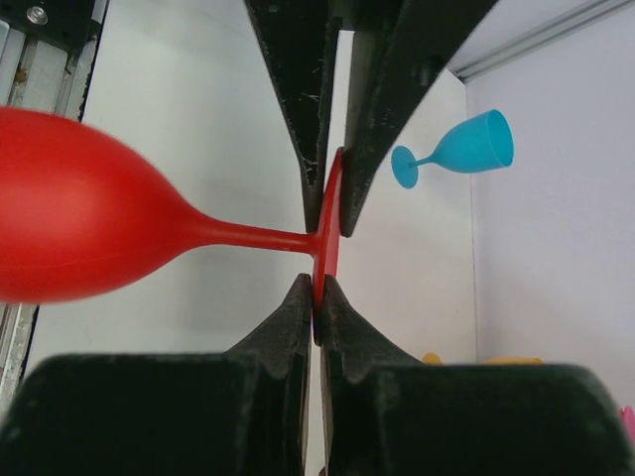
Prompt: So how far away from us is the spot at pixel 575,66 in this picture in millimetres? No need to be exact.
Response: 739 millimetres or so.

Prompt: Is it more than 200 millimetres from the camera to the spot at pixel 67,72? Return a boolean.
Response: True

Prompt: what is distance of the spot at pixel 458,20 to the camera
Give it in millimetres. No need to be exact.
Response: Depth: 83 millimetres.

Prompt: What's the z-distance of the spot at pixel 443,234 from the camera in millimetres? No need to be exact.
Response: It's about 719 millimetres away.

Prompt: What depth would a depth sensor at the camera report for the spot at pixel 615,109 in millimetres? No need to be exact.
Response: Roughly 676 millimetres from the viewpoint.

Prompt: From where this photo was taken, how far away is the spot at pixel 476,70 in millimetres? No need to be exact.
Response: It's about 897 millimetres away.

Prompt: If I drew a straight line from the spot at pixel 518,126 to the spot at pixel 443,234, how long would it be in millimetres? No need to be exact.
Response: I get 305 millimetres.

Prompt: Say how far the spot at pixel 67,72 is from the spot at pixel 458,20. Give it in millimetres. No need to be exact.
Response: About 367 millimetres.

